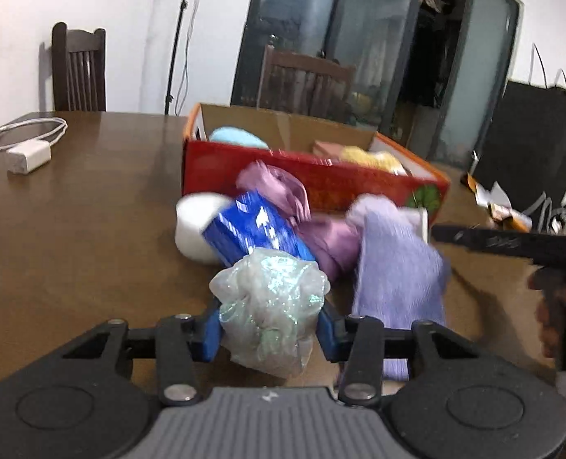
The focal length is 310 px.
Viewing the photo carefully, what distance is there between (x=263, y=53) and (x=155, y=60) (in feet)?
2.33

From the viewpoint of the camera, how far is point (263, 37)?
1.76 metres

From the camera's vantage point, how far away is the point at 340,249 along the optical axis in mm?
232

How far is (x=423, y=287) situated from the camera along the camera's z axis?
0.21 meters

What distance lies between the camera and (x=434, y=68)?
104.22 inches

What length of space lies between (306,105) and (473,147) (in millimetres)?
2052

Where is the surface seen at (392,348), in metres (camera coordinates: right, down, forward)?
(0.038, 0.041, 0.095)

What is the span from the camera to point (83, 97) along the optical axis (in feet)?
2.49

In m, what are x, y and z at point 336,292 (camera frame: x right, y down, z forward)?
(0.043, 0.050, 0.238)

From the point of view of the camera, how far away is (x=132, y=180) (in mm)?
325

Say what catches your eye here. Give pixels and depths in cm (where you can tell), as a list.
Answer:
- white roll (195, 229): 22.2 cm
- black bag (532, 147)
- iridescent mesh puff (269, 303)
- red cardboard box (314, 177): 30.8 cm
- lavender towel (396, 270): 21.5 cm
- blue packet (256, 229): 20.5 cm

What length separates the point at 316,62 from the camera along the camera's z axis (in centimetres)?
117.2

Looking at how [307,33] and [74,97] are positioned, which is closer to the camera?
[74,97]

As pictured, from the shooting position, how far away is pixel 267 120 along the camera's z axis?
0.49 meters

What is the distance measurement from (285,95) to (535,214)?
1.11m

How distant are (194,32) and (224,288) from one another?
1.94 m

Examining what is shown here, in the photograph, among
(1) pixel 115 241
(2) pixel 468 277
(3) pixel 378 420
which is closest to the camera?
(3) pixel 378 420

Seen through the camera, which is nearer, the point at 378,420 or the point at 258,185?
the point at 378,420
